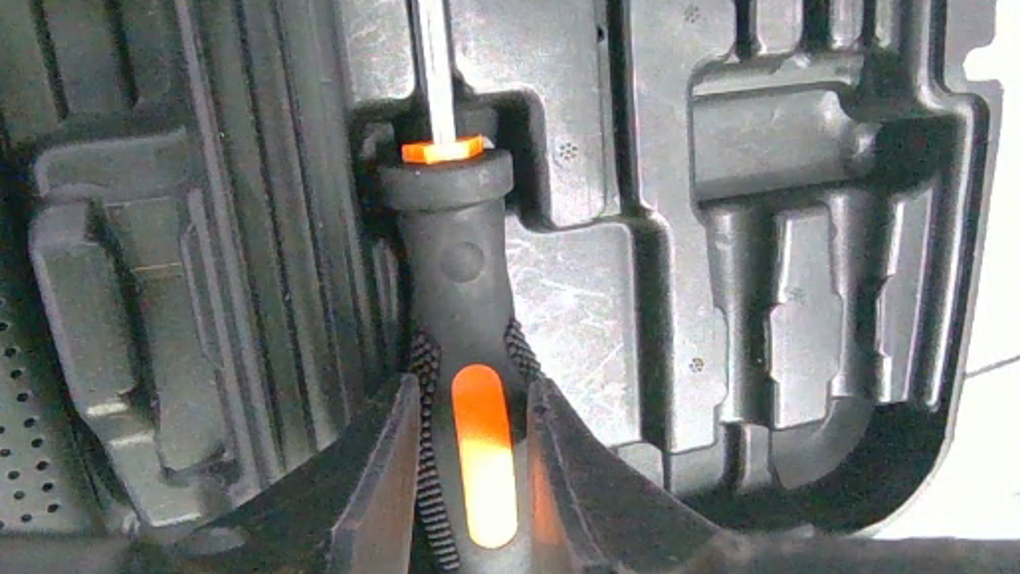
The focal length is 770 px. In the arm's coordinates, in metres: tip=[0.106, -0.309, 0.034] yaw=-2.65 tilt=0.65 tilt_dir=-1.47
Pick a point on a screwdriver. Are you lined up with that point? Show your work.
Screwdriver: at (450, 183)
Where the gripper would land if it went straight down: (468, 397)
Gap right in the image ≈ -0.005 m
Gap up in the image ≈ 0.042 m
Image right, in the arm's axes = (cos(yaw), sin(yaw)) = (cos(-2.65), sin(-2.65)) = (-0.882, -0.472)
Image up, in the arm's axes = (-sin(yaw), cos(yaw)) = (0.472, -0.882)
Move = gap right × image right + gap up × image up = -0.005 × (-0.882, -0.472) + 0.042 × (0.472, -0.882) = (0.024, -0.035) m
Goal = tip + move = (0.106, -0.309) + (0.024, -0.035) = (0.130, -0.344) m
Length of the move = √(0.024² + (-0.035)²) = 0.042 m
Lined up (within 0.02 m)? 0.042 ≥ 0.02, so no
